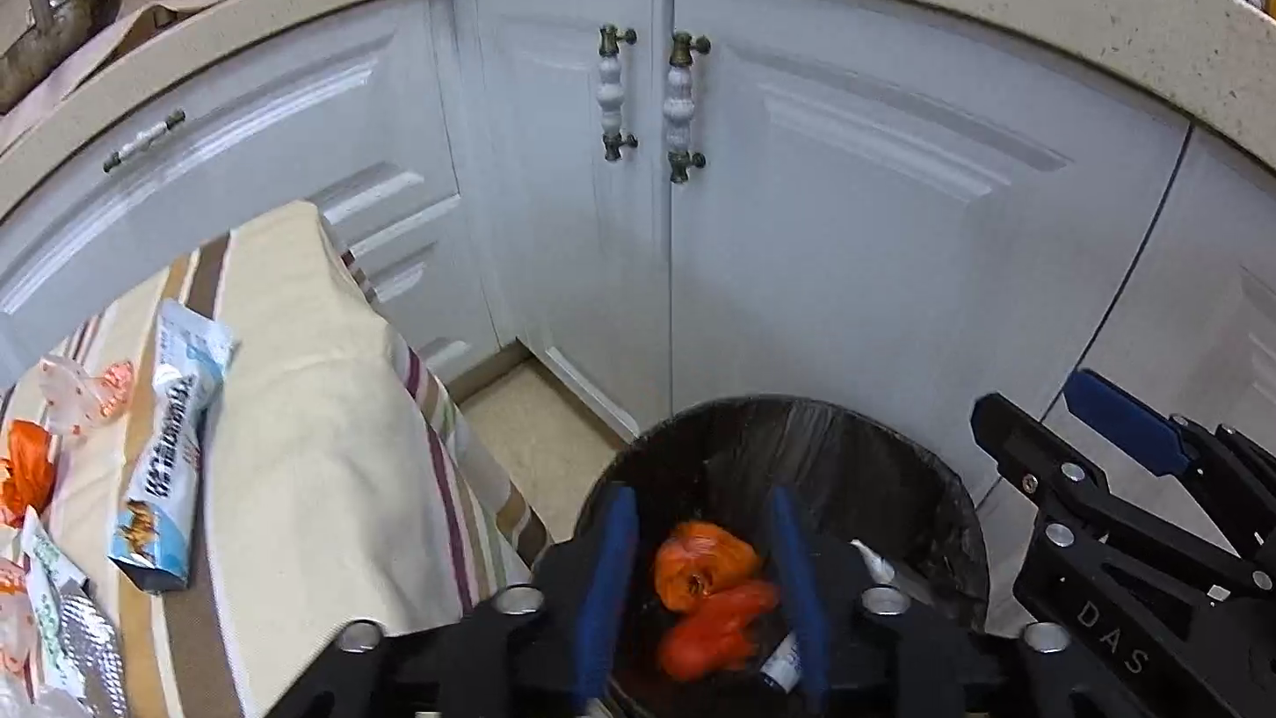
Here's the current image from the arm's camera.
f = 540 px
The physical width of the orange plastic bag at x=700, y=561 comes out to 73 mm.
The z-distance from the camera to the bin liner at x=714, y=462 is 426 mm.
